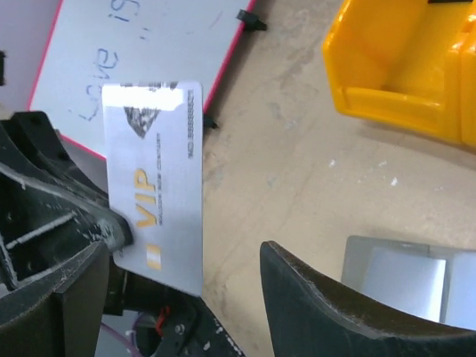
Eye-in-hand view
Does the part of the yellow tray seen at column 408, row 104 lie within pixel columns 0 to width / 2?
No.

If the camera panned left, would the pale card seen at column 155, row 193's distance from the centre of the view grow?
No.

